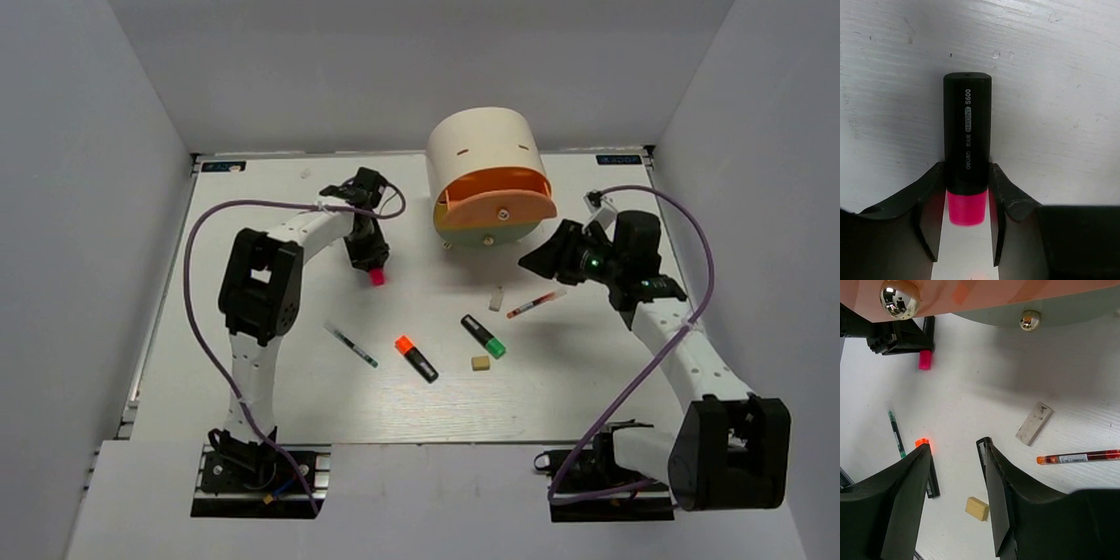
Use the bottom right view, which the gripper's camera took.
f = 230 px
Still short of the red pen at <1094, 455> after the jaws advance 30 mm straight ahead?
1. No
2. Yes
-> 2
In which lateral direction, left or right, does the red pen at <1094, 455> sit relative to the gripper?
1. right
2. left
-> 1
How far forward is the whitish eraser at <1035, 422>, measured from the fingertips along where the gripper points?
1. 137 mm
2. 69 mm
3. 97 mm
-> 3
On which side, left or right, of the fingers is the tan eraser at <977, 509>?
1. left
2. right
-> 2
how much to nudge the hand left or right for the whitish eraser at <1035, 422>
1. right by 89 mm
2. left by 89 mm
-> 1
